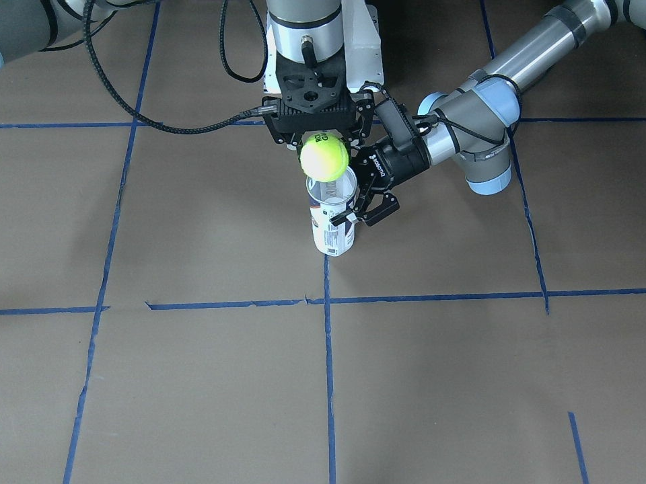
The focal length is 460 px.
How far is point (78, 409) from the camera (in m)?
0.745
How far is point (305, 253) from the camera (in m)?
0.873
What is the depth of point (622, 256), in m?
0.895
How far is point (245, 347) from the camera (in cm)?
79.0
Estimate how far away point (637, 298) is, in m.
0.868
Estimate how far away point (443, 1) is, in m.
1.163
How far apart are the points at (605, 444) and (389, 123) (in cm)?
61.9
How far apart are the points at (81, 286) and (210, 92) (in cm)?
48.0
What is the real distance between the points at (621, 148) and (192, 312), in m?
0.943
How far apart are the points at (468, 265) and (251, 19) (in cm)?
78.2
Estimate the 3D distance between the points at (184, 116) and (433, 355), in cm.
70.5
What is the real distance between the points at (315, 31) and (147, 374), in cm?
61.0
